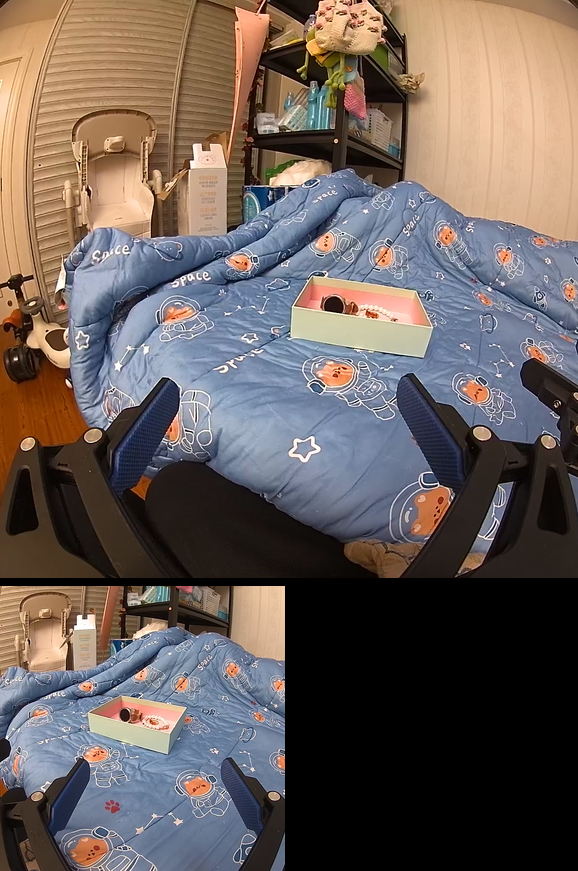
Which of the round watch at x=125, y=714 or the pale green box at x=126, y=733 is the shorter distance from the camera? -> the pale green box
At what distance from the camera does the blue quilt at x=255, y=743 appear in centimetres? Don't use digits. -> thirty-six centimetres
Is the spot at pixel x=208, y=730 nearer the camera than the spot at pixel x=75, y=636, or is it the reverse? -> the spot at pixel x=208, y=730
What distance separates the round watch at x=125, y=714 from the pale green box at x=126, y=733 in centimetres? Don't use digits. -> ten centimetres
